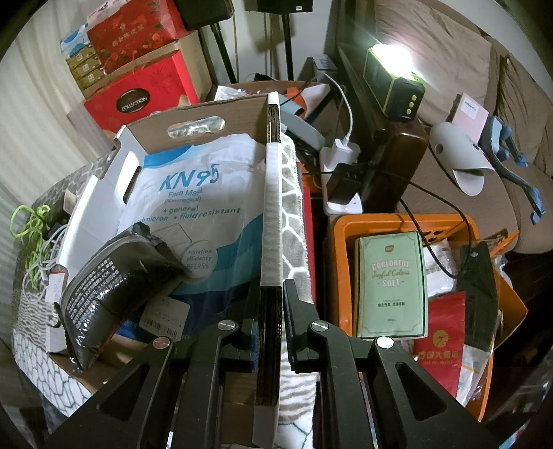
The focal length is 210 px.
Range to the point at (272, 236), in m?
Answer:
approx. 0.104 m
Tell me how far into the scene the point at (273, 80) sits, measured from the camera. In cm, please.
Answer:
approx. 54.4 cm
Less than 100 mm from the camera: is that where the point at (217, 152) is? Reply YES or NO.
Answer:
NO
